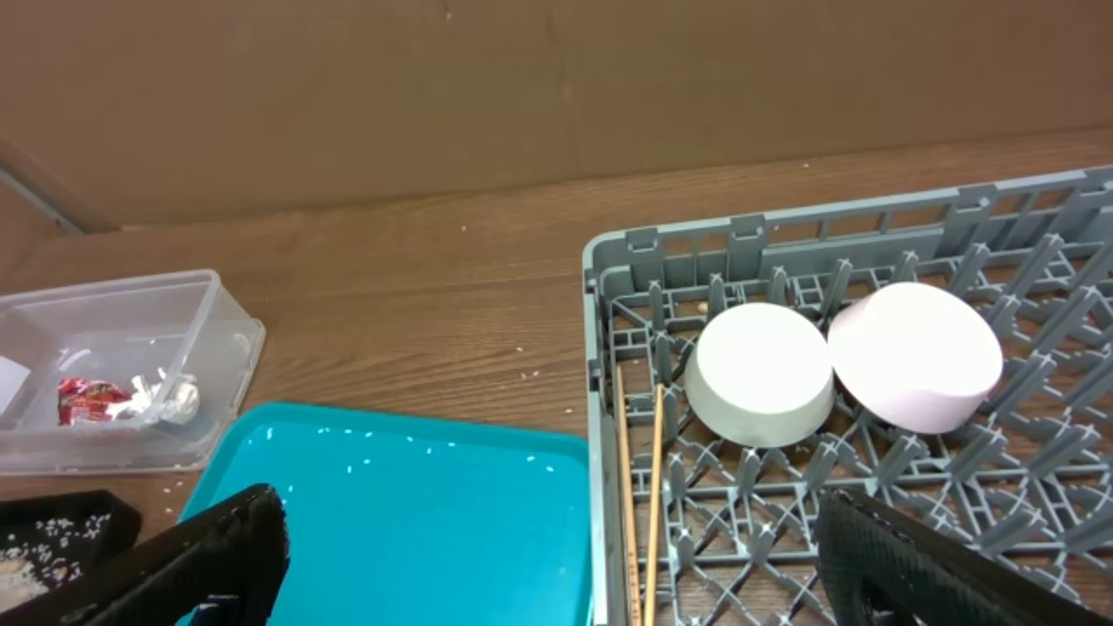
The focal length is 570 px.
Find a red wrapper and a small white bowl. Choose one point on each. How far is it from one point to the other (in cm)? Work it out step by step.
Red wrapper: at (87, 397), depth ~ 63.8 cm
Small white bowl: at (759, 381), depth ~ 42.1 cm
Difference in the image plane ~ 68.6 cm
Depth difference = 63.8 - 42.1 = 21.7 cm
Straight-line distance = sqrt(difference in the image plane**2 + depth difference**2) = sqrt(68.6**2 + 21.7**2) = 72.0 cm
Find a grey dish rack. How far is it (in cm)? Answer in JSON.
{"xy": [1002, 484], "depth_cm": 42.3}
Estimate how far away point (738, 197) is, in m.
0.660
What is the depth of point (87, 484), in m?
0.610
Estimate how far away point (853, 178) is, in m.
0.642
